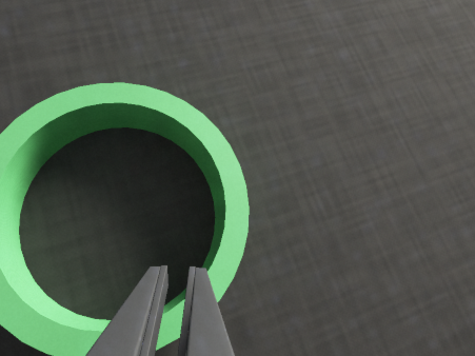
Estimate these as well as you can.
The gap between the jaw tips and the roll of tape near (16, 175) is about 75mm.
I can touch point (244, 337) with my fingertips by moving 20mm to the right, 53mm down and 25mm forward.
